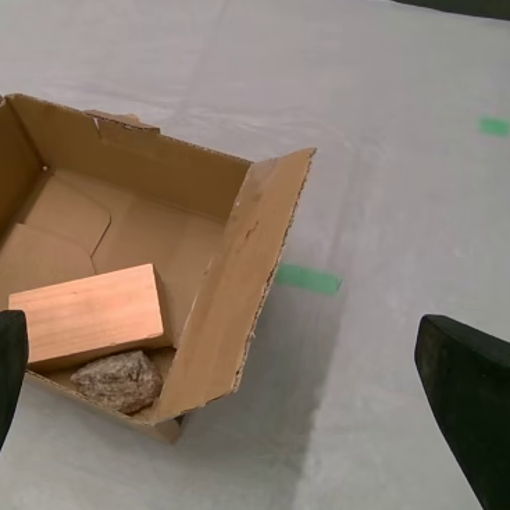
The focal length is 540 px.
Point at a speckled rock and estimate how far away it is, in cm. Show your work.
Pixel: (125, 381)
Endpoints: (106, 358), (133, 411)
Apparent span = √((133 − 106)² + (411 − 358)²) = 59 px
True span ≈ 4.5 cm
Distance = focal length × true span ÷ apparent span = 540 × 4.5 ÷ 59 = 41.2 cm
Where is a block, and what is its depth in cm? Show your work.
Pixel: (88, 318)
Endpoints: (80, 280), (97, 357)
Apparent span = √((97 − 80)² + (357 − 280)²) = 79 px
True span ≈ 6.3 cm
Distance = focal length × true span ÷ apparent span = 540 × 6.3 ÷ 79 = 43.1 cm
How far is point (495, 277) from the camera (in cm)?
45.1
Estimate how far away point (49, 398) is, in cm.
43.6
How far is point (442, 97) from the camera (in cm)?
54.3
